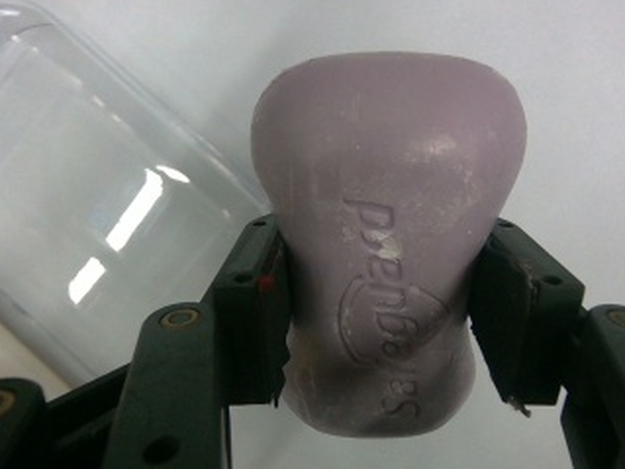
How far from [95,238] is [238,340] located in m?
0.116

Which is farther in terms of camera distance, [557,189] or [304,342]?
[557,189]

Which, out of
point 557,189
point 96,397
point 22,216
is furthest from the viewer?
point 22,216

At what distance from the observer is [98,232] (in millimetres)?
164

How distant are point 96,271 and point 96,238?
0.013 metres

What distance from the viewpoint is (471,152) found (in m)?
0.066

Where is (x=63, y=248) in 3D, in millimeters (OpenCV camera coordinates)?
(-93, 5, 166)

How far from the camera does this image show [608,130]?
0.469 feet

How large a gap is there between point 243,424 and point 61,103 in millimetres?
138

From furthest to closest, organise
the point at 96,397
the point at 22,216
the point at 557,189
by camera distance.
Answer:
the point at 22,216 > the point at 557,189 > the point at 96,397

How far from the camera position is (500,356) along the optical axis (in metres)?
0.076

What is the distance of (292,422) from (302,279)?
104 millimetres

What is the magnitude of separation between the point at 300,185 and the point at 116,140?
0.388 feet

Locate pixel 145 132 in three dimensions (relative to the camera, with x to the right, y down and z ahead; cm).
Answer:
(-6.1, -3.7, 16.0)

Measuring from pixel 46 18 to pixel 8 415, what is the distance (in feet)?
0.520

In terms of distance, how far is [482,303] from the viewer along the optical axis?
83mm

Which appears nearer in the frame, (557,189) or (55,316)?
(557,189)

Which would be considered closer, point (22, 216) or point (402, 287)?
point (402, 287)

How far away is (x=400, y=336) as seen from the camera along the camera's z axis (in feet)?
0.252

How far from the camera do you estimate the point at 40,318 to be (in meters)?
0.169

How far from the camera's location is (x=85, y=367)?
0.551ft

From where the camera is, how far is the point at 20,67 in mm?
163

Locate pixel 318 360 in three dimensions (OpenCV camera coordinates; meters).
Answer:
(0.001, 0.024, 0.083)
